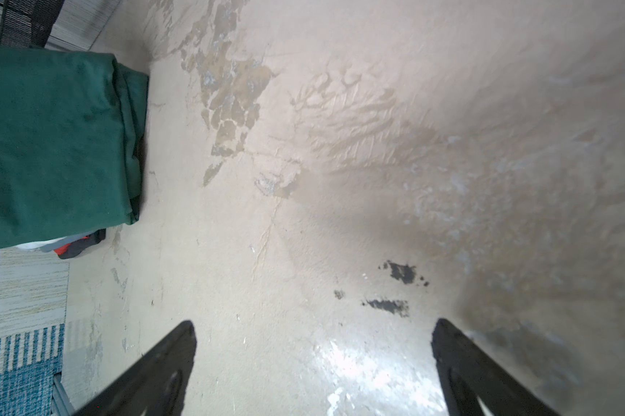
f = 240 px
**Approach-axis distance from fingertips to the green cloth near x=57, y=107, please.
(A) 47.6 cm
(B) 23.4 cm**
B

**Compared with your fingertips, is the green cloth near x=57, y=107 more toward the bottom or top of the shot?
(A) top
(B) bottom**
A

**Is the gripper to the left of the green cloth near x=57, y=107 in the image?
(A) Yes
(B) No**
B

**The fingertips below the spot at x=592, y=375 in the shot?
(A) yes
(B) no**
B

